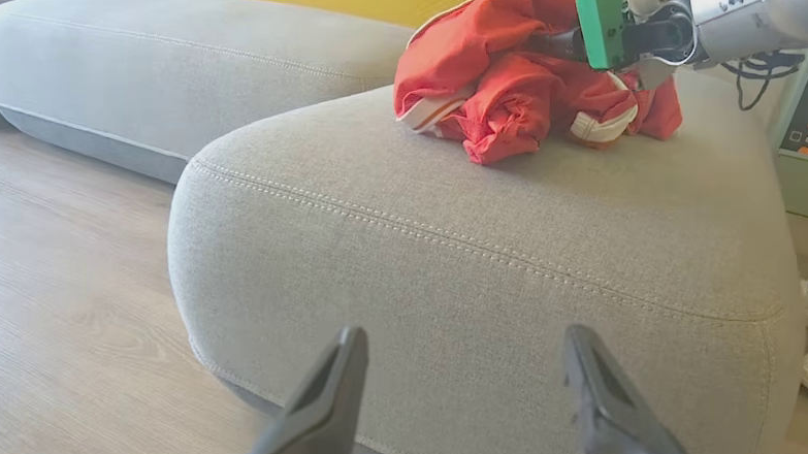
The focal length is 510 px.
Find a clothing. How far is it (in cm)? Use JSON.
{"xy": [525, 79], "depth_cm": 39.8}
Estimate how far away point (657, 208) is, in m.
0.39
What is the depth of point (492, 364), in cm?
38.1
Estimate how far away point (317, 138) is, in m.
0.46
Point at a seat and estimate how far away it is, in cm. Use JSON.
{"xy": [483, 254], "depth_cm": 37.1}
